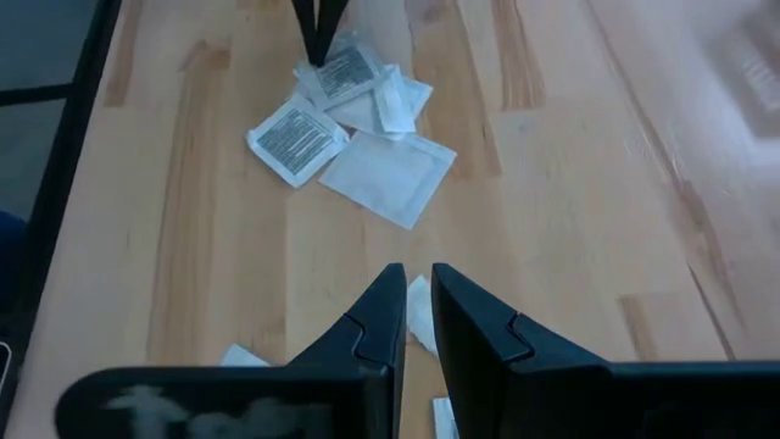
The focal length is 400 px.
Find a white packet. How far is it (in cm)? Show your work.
Position in the image: (299, 139)
Edges: (268, 164), (324, 115)
Span in the image = √((324 - 268)² + (164 - 115)²) = 74 px
Actual span ≈ 4.9 cm
Depth = focal length · actual span / span in the image = 400 · 4.9 / 74 = 26.5 cm
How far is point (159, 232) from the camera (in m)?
0.24
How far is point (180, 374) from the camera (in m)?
0.04
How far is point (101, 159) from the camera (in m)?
0.26
